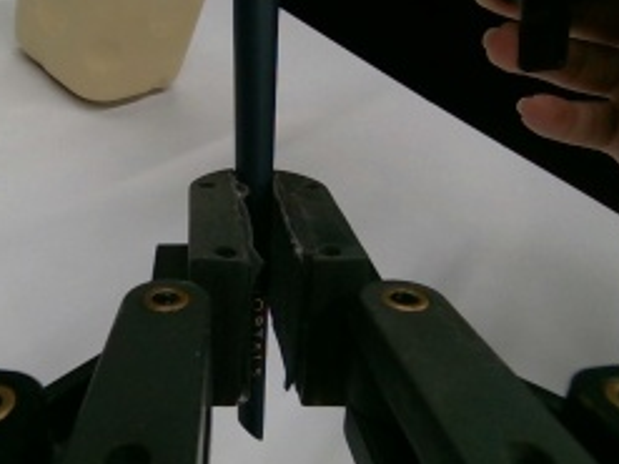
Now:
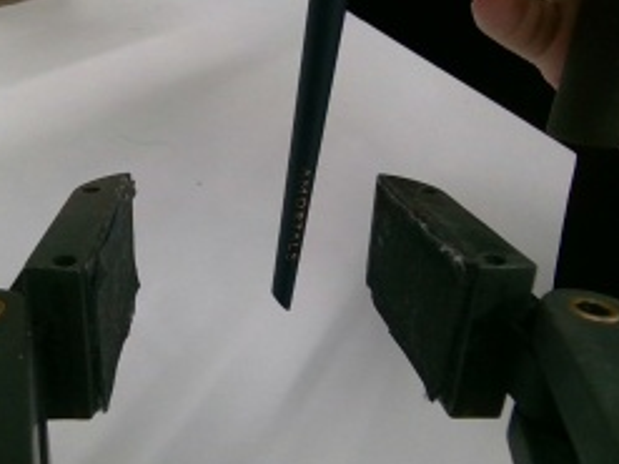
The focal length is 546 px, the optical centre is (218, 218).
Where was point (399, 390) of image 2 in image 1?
hidden
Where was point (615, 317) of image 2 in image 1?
on the gripper
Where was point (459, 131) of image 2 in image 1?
[524, 205]
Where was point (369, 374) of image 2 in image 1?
hidden
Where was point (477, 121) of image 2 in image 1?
[541, 195]
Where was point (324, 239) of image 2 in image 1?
hidden
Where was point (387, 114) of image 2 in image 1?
[454, 190]
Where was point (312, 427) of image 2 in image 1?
out of view
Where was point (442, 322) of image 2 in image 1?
on the gripper
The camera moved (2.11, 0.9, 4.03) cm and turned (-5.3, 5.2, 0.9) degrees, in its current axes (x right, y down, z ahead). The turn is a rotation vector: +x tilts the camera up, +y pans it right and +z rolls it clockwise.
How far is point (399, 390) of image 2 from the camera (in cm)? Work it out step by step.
In image 1: hidden, so can't triangulate
Depth ≈ 19.8 cm
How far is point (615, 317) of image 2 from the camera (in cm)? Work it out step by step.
In image 1: it moves with the camera, so can't triangulate
Depth ≈ 7.0 cm
